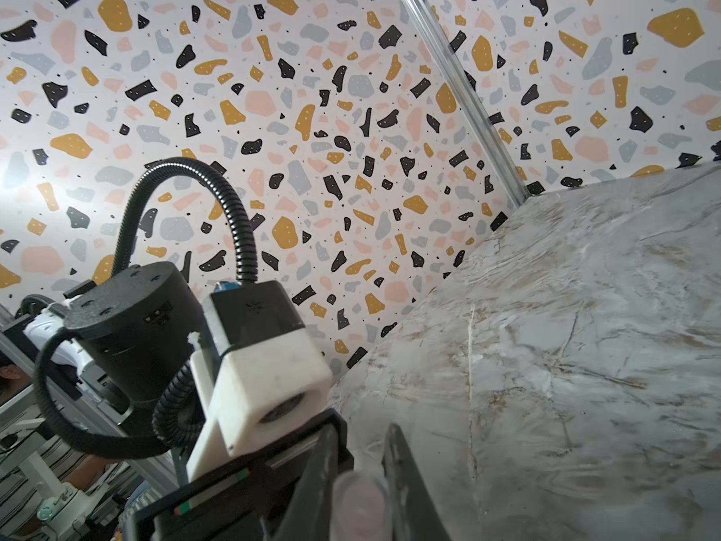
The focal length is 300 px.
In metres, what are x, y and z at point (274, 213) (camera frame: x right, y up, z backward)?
(-0.192, 0.118, -0.674)

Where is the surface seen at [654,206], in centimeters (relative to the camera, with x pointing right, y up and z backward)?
(43.3, 8.9, -44.6)

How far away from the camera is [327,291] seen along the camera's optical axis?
709 mm

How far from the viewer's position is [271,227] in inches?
26.51

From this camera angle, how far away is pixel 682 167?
19.74 inches

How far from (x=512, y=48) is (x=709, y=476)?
2.233 feet

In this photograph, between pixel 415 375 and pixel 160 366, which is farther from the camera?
pixel 415 375

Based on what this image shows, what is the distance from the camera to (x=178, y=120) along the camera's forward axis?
0.618 meters

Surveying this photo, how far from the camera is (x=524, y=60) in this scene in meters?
0.603

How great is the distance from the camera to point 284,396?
3.62 inches

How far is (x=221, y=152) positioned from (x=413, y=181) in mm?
439

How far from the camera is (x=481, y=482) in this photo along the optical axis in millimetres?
300

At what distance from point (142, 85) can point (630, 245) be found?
2.893ft

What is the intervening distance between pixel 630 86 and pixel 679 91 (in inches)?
2.51

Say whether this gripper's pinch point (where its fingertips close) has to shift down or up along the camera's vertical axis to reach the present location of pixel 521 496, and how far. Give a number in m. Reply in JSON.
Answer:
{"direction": "down", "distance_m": 0.136}

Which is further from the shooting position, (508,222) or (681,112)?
(508,222)

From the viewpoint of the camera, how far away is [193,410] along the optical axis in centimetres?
15.7

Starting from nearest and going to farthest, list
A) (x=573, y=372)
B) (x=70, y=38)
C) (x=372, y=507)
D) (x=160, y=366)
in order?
(x=372, y=507) < (x=160, y=366) < (x=573, y=372) < (x=70, y=38)

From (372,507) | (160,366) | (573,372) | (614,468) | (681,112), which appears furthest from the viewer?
(681,112)

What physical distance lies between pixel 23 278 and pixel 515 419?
83.2 centimetres

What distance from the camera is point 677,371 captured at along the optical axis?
266 millimetres

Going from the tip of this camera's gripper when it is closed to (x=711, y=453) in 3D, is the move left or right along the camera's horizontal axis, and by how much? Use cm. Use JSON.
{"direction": "right", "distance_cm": 24.8}

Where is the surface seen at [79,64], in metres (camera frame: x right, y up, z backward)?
(-0.532, 0.366, -0.572)

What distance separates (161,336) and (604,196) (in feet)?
2.262

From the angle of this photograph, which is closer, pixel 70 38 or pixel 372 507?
pixel 372 507

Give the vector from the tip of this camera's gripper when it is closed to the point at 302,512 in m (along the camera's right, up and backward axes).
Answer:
(-0.011, 0.004, 0.033)

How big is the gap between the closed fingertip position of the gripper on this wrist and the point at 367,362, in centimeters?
55.1
